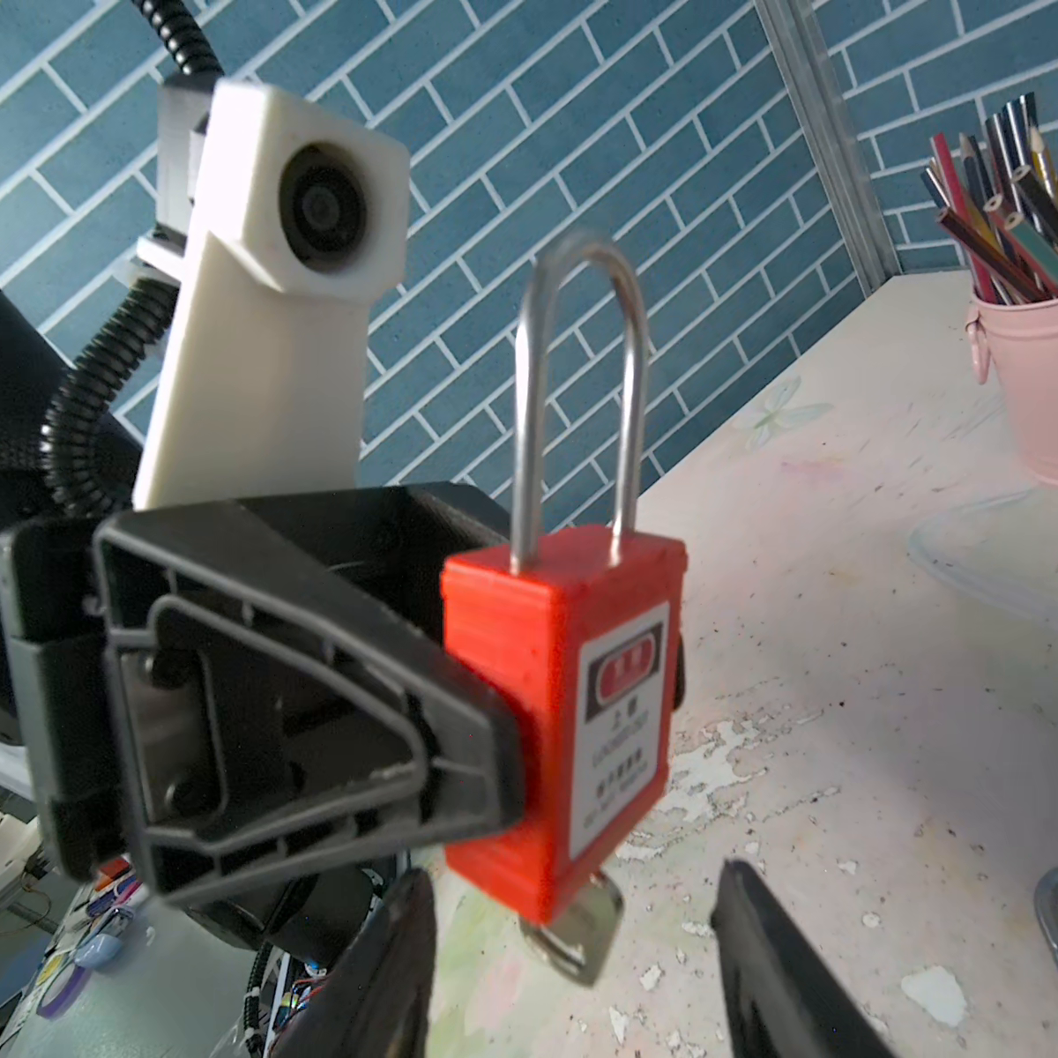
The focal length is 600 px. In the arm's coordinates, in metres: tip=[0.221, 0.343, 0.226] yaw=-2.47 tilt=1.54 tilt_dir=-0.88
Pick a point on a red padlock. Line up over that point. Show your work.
Red padlock: at (564, 725)
Where the gripper would land: (560, 895)
Error right in the picture ≈ 0.019 m
Error up in the picture ≈ -0.001 m
Picture right, in the arm's axes = (cos(yaw), sin(yaw)) = (cos(-2.47), sin(-2.47)) = (-0.783, -0.622)
Picture up, in the arm's axes = (-sin(yaw), cos(yaw)) = (0.622, -0.783)
Move = error right × picture right + error up × picture up = 0.019 × (-0.783, -0.622) + (-0.001) × (0.622, -0.783) = (-0.015, -0.011) m
New position = tip + move = (0.221, 0.343) + (-0.015, -0.011) = (0.206, 0.332) m
Distance to move = √((-0.015)² + (-0.011)²) = 0.019 m
Lined up before moving (within 0.02 m)? 0.019 < 0.02, so yes
